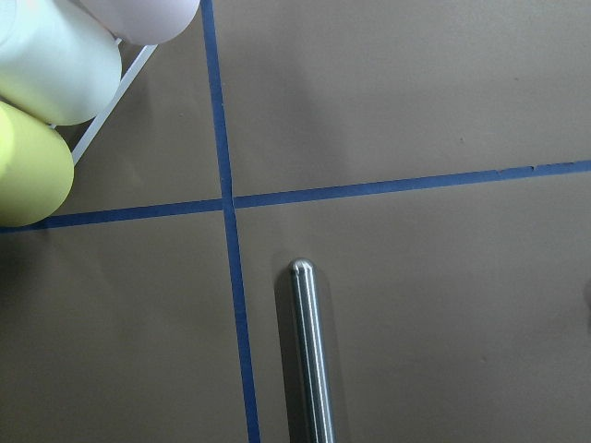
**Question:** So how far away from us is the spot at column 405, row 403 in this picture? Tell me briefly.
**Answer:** 37 cm, roughly.

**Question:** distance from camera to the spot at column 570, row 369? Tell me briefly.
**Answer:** Estimated at 38 cm.

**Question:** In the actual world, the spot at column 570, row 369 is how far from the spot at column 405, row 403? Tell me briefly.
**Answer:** 15 cm or so.

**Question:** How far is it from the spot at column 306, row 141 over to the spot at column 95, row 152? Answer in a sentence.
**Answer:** It comes to 18 cm.

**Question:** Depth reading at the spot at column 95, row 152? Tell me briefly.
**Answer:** Approximately 36 cm.

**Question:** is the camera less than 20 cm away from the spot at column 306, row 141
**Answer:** No.

